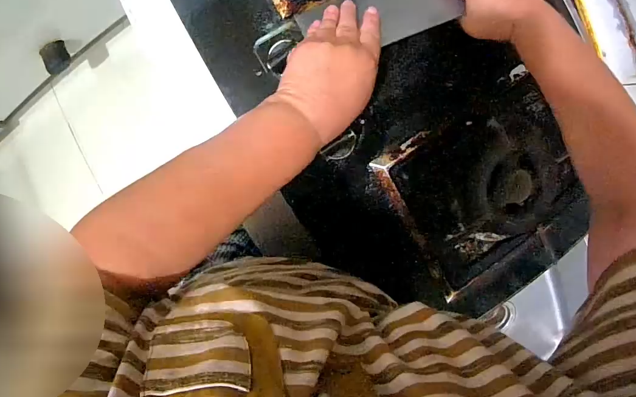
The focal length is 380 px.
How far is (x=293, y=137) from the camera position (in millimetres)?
291

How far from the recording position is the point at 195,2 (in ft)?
1.211

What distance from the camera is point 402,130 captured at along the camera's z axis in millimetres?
406

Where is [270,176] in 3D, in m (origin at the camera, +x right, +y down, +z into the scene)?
(-0.036, -0.017, 0.285)

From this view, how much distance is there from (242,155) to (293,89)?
0.072m

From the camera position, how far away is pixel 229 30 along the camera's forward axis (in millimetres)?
378

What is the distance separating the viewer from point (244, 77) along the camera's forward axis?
0.392 m

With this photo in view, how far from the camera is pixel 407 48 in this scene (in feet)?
1.301

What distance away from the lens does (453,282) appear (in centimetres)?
45.5

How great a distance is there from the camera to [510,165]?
40.3 centimetres

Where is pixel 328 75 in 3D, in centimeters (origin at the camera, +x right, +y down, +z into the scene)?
(0.9, -9.9, 29.3)

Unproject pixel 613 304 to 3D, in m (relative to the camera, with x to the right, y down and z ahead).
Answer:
(0.200, 0.086, 0.192)

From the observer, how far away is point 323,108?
300mm
